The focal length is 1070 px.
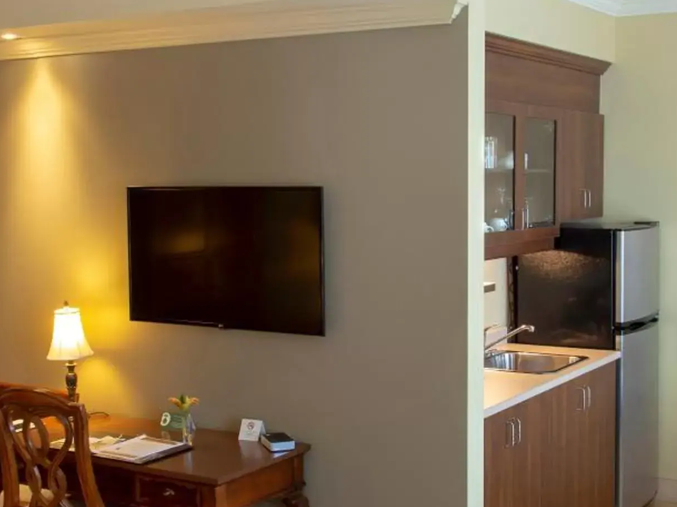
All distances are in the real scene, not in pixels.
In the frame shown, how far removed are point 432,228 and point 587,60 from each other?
6.78 feet

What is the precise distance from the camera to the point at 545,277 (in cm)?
518

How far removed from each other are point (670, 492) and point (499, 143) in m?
2.29

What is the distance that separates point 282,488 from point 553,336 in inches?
73.7

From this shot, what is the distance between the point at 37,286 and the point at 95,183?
1.91 feet

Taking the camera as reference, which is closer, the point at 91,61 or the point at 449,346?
the point at 449,346

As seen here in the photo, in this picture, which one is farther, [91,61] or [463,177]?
[91,61]

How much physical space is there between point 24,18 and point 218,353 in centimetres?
147

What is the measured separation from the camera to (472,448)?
3626mm

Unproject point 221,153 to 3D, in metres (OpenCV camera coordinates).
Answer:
(-0.44, -0.38, 4.05)

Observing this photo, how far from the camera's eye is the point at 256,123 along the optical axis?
3954 millimetres

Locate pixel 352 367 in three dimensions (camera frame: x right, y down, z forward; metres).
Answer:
(0.05, 0.41, 3.81)

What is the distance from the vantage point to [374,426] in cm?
378

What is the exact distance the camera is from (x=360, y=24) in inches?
144

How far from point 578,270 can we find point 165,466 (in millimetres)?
2328

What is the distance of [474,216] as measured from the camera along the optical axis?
3.57 metres

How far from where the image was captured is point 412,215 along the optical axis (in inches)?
143

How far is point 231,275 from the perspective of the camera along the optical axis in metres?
4.01

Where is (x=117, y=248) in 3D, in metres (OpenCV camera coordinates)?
(-0.90, -0.02, 4.39)

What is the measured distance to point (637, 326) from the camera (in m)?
5.12
